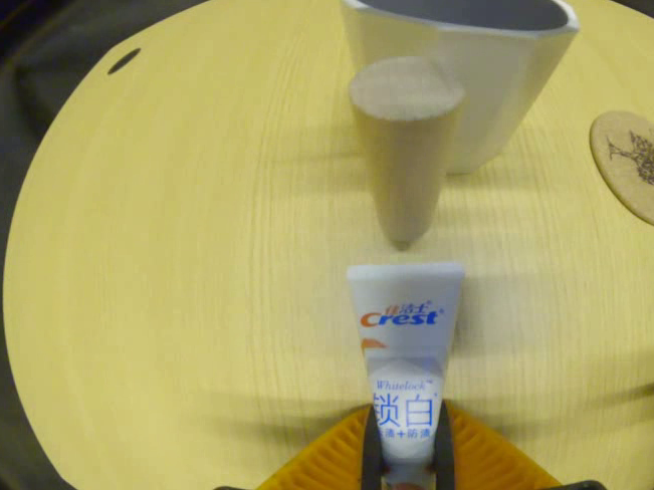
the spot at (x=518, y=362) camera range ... 4.6in
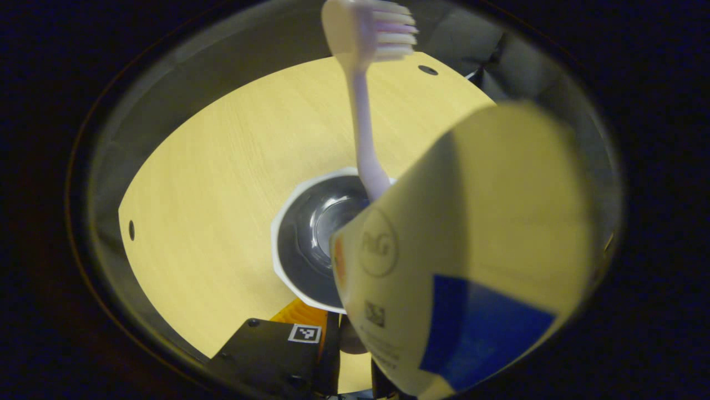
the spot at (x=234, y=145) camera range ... 9.5in
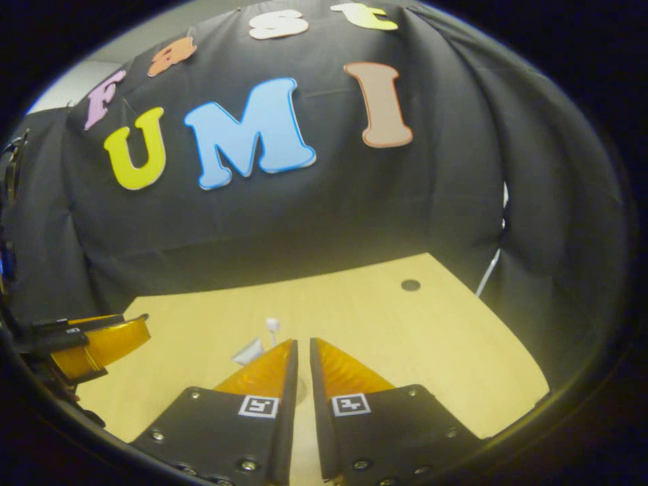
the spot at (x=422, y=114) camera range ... 18.9in
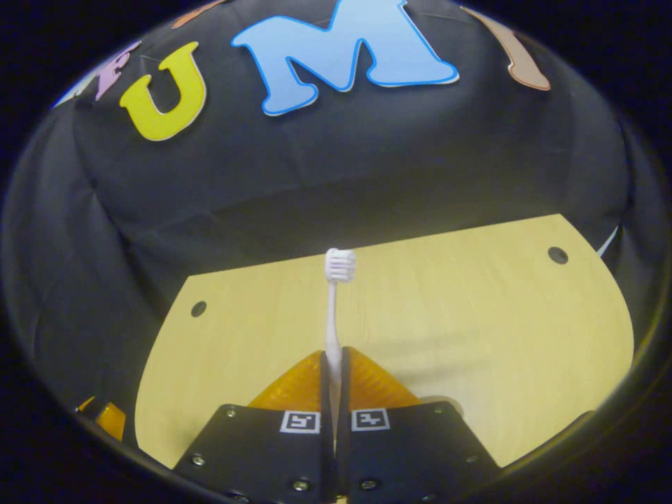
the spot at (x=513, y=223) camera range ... 16.3in
